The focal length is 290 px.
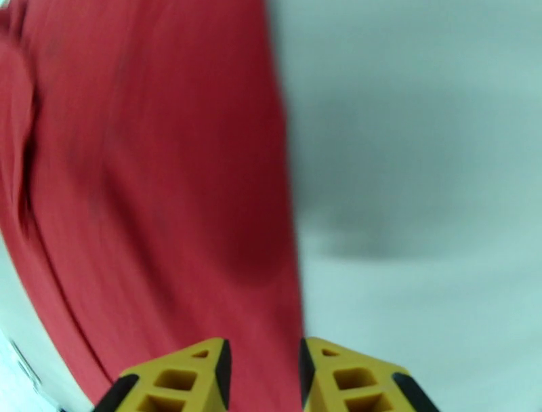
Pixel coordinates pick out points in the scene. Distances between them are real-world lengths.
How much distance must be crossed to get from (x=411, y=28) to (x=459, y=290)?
0.115 m

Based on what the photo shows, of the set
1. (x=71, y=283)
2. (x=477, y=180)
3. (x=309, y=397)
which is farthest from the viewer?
(x=71, y=283)

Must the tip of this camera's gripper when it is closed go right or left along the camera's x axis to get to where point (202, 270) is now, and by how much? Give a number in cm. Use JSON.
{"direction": "left", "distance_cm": 3.5}

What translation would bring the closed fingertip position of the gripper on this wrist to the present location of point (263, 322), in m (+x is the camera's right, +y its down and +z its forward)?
(-0.006, 0.006, 0.040)

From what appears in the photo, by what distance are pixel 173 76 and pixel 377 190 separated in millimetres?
98

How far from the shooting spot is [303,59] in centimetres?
9.8

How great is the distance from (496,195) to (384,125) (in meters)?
0.060

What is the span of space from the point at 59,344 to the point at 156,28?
31.1 cm

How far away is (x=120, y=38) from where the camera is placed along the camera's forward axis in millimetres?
112

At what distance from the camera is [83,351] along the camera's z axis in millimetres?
194

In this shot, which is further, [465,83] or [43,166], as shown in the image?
[43,166]

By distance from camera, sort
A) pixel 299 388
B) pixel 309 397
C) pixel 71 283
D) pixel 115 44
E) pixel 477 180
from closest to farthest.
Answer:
pixel 309 397 < pixel 477 180 < pixel 115 44 < pixel 299 388 < pixel 71 283

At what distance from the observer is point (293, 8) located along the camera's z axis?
9.3 centimetres

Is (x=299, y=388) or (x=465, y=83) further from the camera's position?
(x=299, y=388)

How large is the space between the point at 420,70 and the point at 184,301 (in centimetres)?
15.3

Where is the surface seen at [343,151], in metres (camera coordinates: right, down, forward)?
(0.028, -0.022, 0.104)

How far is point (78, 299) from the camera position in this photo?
0.562 ft

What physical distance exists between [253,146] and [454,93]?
86 millimetres

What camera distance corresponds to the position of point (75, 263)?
0.161 m

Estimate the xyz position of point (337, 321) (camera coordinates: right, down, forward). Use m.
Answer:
(0.031, 0.053, 0.124)

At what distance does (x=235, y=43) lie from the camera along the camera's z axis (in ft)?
0.331

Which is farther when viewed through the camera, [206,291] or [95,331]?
[95,331]

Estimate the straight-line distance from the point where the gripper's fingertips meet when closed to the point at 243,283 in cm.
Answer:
4.3

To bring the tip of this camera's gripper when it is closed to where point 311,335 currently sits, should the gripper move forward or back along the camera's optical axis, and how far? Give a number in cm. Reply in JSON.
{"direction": "forward", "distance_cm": 3.9}

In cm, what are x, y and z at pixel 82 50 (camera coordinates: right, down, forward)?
(-11.3, -9.5, 11.9)

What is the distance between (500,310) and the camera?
0.101 metres

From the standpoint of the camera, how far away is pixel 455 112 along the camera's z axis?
0.089 meters
